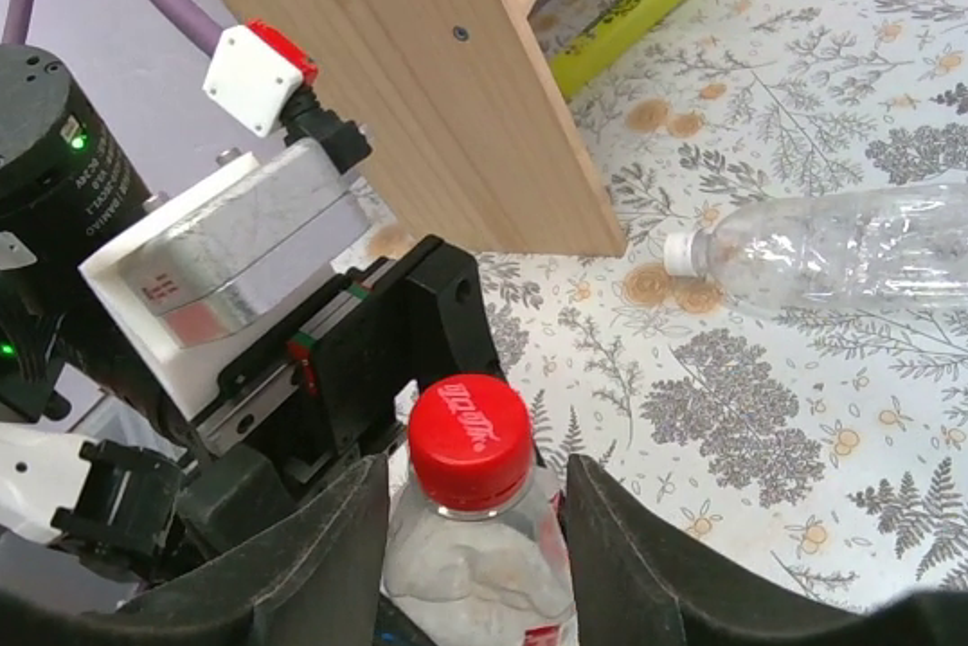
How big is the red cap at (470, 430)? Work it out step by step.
Physical size ≈ 3.1 cm
Opposite edges: (470, 375), (470, 510)
Size in pixels = 510 − 375 = 135 px
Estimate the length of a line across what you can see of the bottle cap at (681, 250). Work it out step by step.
Physical size ≈ 3.1 cm
Opposite edges: (681, 229), (681, 276)
Size in pixels = 276 − 229 = 47 px
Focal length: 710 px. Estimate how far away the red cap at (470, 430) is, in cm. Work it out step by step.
Distance = focal length × physical size ÷ size in pixels = 710 × 3.1 ÷ 135 = 16.3 cm
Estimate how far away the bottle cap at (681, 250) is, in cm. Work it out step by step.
Distance = focal length × physical size ÷ size in pixels = 710 × 3.1 ÷ 47 = 46.8 cm
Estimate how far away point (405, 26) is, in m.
0.413
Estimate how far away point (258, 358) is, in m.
0.190
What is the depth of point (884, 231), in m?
0.400
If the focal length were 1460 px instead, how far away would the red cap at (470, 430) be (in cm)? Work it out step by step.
Distance = focal length × physical size ÷ size in pixels = 1460 × 3.1 ÷ 135 = 33.5 cm
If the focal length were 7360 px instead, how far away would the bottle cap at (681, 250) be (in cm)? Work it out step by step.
Distance = focal length × physical size ÷ size in pixels = 7360 × 3.1 ÷ 47 = 485.4 cm
